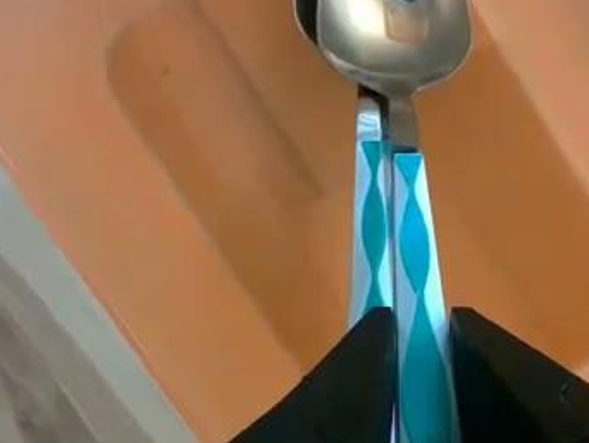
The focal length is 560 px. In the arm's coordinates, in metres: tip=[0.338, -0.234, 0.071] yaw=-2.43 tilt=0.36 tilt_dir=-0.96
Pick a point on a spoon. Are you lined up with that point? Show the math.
Spoon: pixel (386, 38)
Where the gripper would land: (433, 335)
Gap right in the picture ≈ -0.008 m
Gap up in the picture ≈ 0.067 m
Picture right, in the arm's axes = (cos(yaw), sin(yaw)) = (cos(-2.43), sin(-2.43)) = (-0.757, -0.653)
Picture up, in the arm's axes = (-sin(yaw), cos(yaw)) = (0.653, -0.757)
Move = gap right * picture right + gap up * picture up = -0.008 * (-0.757, -0.653) + 0.067 * (0.653, -0.757) = (0.050, -0.045) m
New position = tip + move = (0.338, -0.234) + (0.050, -0.045) = (0.388, -0.279) m
Length of the move = sqrt(0.050^2 + (-0.045)^2) = 0.067 m
Lined up (within 0.02 m)? 0.067 >= 0.02, so no
